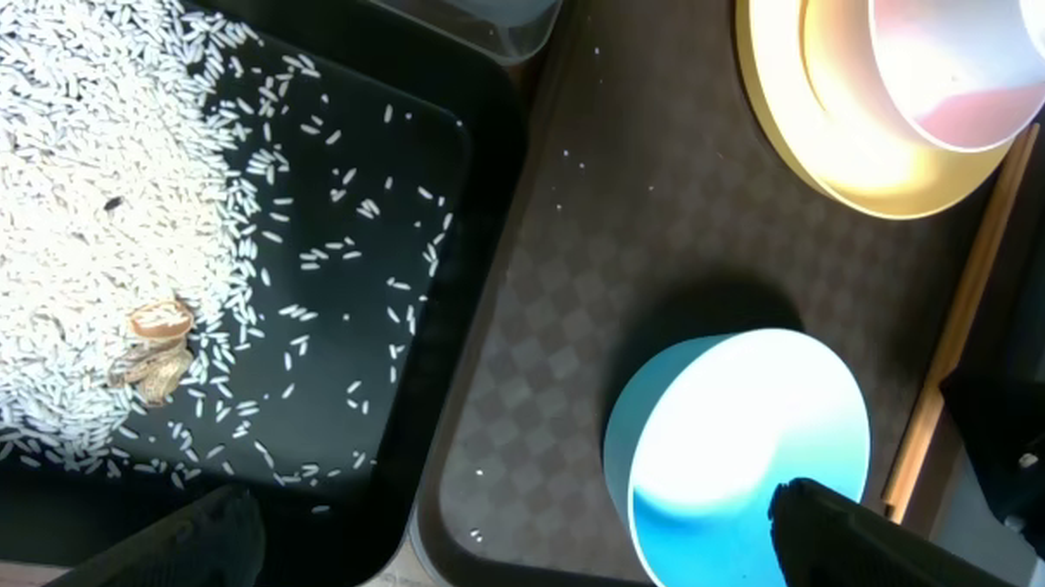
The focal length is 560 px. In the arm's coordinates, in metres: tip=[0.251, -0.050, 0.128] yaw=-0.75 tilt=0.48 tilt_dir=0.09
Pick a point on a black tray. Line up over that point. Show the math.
Black tray: at (42, 516)
Spot straight below the gripper: (397, 363)
Offset right in the image: about -0.118 m
Offset up in the image: about -0.044 m
Image right, in the arm's axes = (cos(yaw), sin(yaw)) = (cos(-0.75), sin(-0.75)) = (0.732, -0.682)
Image up, in the arm's axes = (-sin(yaw), cos(yaw)) = (0.682, 0.732)
Move = offset right * image right + offset up * image up = -0.118 * (0.732, -0.682) + (-0.044) * (0.682, 0.732) = (-0.116, 0.048) m
Target = tip + move = (0.251, -0.050) + (-0.116, 0.048) = (0.135, -0.002) m
Distance to move = sqrt((-0.116)^2 + 0.048^2) = 0.126 m
Lined up before the move (within 0.02 m)? 0.126 >= 0.02, so no
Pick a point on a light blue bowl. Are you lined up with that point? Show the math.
Light blue bowl: at (737, 421)
Spot straight below the gripper: (397, 363)
Offset right in the image: about 0.161 m
Offset up in the image: about -0.037 m
Image right, in the arm's axes = (cos(yaw), sin(yaw)) = (cos(-0.75), sin(-0.75)) = (0.732, -0.682)
Image up, in the arm's axes = (-sin(yaw), cos(yaw)) = (0.682, 0.732)
Move = offset right * image right + offset up * image up = 0.161 * (0.732, -0.682) + (-0.037) * (0.682, 0.732) = (0.093, -0.137) m
Target = tip + move = (0.251, -0.050) + (0.093, -0.137) = (0.344, -0.187) m
Distance to move = sqrt(0.093^2 + (-0.137)^2) = 0.166 m
Lined up (within 0.02 m)? 0.166 >= 0.02, so no
